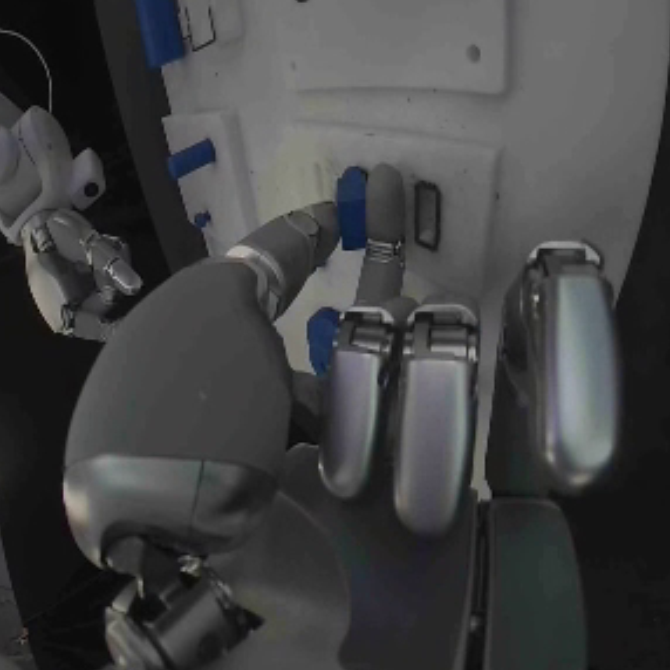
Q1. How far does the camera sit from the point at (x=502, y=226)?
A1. approx. 0.110 metres

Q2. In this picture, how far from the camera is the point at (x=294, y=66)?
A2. approx. 0.132 metres

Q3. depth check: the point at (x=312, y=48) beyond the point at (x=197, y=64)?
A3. no

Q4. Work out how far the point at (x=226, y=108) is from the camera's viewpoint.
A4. approx. 0.205 metres

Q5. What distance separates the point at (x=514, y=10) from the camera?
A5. approx. 0.068 metres

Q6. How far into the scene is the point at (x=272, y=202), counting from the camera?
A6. approx. 0.220 metres

